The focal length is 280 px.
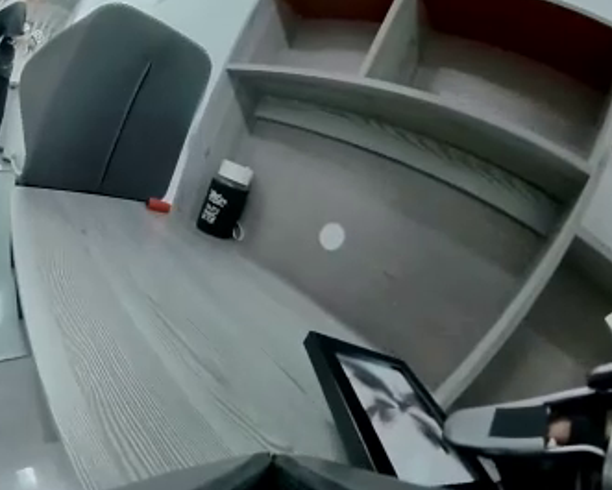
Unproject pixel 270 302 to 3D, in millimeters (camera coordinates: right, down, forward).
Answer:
(-51, 83, 399)

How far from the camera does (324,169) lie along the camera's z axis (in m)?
0.552

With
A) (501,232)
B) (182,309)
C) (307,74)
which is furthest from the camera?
(307,74)

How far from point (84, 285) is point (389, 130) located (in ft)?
1.614

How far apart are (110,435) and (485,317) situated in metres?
0.470

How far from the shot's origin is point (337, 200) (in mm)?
531

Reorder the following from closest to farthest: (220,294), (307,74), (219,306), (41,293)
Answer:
1. (41,293)
2. (219,306)
3. (220,294)
4. (307,74)

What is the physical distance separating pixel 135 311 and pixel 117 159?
53.8 cm

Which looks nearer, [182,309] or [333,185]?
[182,309]

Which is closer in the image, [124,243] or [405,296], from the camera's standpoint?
[124,243]

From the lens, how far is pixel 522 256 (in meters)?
0.368

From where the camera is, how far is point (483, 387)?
360 millimetres

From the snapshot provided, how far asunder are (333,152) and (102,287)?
1.487 feet

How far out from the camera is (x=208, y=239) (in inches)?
21.77

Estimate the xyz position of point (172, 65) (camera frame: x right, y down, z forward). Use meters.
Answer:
(-0.276, -0.416, 0.562)

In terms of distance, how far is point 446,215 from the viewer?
1.417 ft

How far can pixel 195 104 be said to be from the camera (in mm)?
665

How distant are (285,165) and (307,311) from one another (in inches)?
12.63

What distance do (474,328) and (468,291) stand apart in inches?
2.22

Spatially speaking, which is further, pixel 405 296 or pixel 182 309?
pixel 405 296

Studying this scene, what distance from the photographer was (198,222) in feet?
1.923

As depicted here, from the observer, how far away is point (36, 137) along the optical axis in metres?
0.419

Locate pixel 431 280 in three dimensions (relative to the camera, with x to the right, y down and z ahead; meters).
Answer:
(0.199, 0.049, 0.431)
